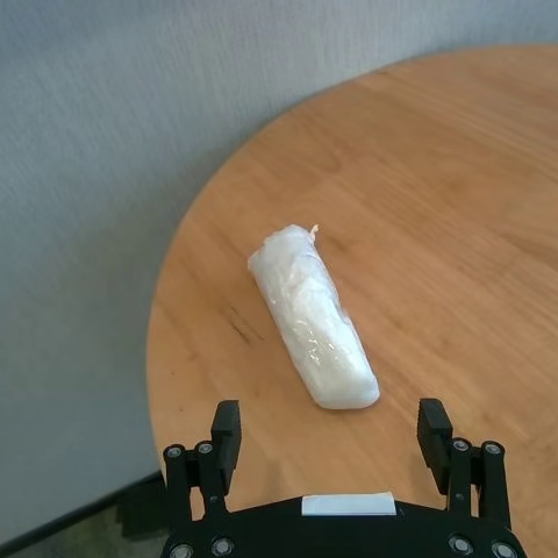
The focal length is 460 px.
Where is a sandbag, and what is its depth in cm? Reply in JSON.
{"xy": [312, 331], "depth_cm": 26.6}
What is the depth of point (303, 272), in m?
0.284
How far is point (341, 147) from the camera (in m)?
0.427
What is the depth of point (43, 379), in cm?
64.1
